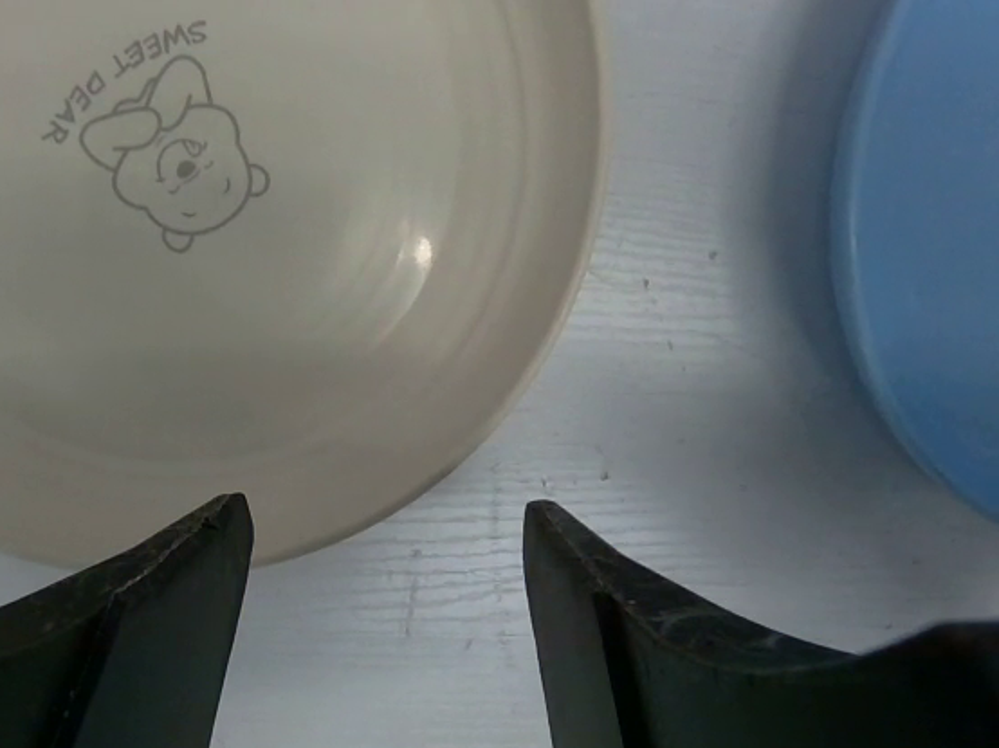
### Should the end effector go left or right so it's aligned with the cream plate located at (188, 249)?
left

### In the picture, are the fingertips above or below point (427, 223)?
below

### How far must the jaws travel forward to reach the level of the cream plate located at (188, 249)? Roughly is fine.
6 centimeters

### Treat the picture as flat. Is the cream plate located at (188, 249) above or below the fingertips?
above

